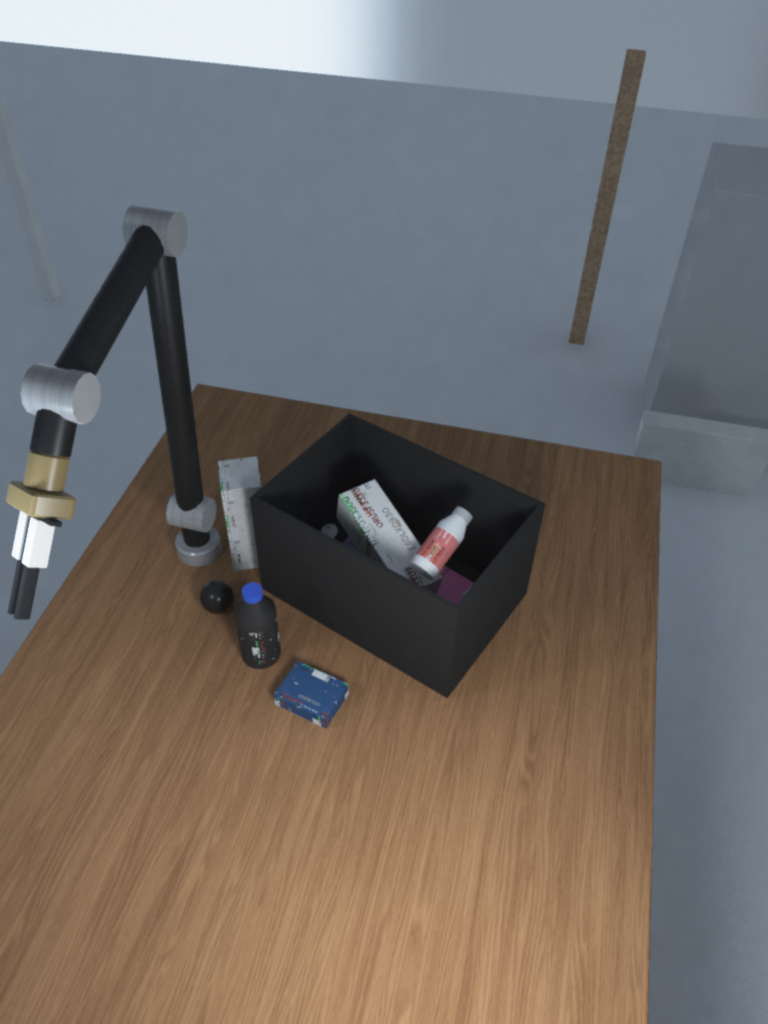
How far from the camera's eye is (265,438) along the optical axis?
175.7cm

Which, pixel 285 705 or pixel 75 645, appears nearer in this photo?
pixel 285 705

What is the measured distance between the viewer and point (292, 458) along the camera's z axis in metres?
1.714

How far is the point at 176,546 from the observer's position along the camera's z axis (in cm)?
149.7

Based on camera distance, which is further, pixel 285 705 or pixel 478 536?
pixel 478 536

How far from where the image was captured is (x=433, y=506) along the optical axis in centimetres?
147.2

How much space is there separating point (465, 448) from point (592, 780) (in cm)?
74.4

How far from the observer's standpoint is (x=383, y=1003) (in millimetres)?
1020

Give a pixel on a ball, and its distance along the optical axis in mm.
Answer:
[216,597], 1394 mm

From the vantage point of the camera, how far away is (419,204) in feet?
13.214

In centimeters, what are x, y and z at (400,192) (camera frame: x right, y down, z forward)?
(8.0, -155.1, 411.6)

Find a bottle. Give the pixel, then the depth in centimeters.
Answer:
(441, 543), 126.7 centimeters

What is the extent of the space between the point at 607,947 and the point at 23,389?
981mm

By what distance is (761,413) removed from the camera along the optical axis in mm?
2657

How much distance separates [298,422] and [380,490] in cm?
48.1

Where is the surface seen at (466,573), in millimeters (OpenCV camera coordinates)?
(146, 109, 1501)

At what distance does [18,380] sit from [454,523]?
227.5cm

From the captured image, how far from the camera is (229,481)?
4.523 feet

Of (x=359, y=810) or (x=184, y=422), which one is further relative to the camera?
(x=184, y=422)
